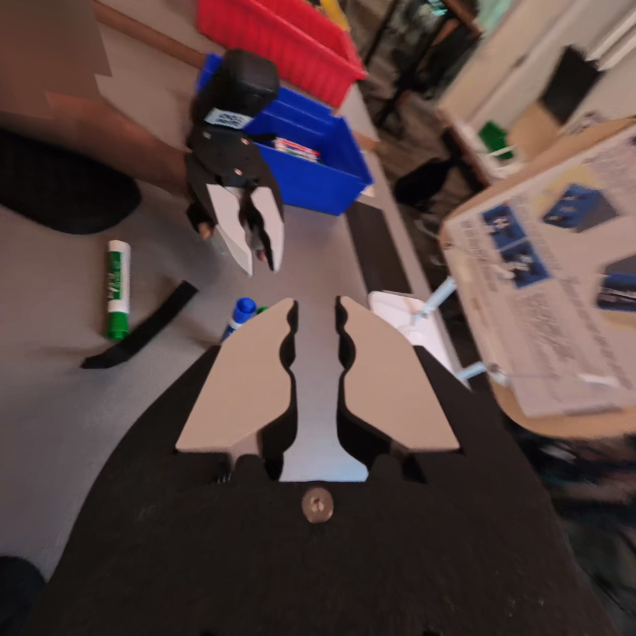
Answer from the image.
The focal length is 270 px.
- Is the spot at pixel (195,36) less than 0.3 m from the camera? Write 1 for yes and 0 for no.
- 0
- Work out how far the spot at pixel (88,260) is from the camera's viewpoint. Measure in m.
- approx. 0.304 m
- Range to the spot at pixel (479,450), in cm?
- approx. 6.2 cm
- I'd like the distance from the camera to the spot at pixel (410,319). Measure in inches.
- approx. 20.9 in
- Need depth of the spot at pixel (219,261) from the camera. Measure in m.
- approx. 0.386 m
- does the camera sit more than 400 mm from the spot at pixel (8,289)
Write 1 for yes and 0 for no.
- 0
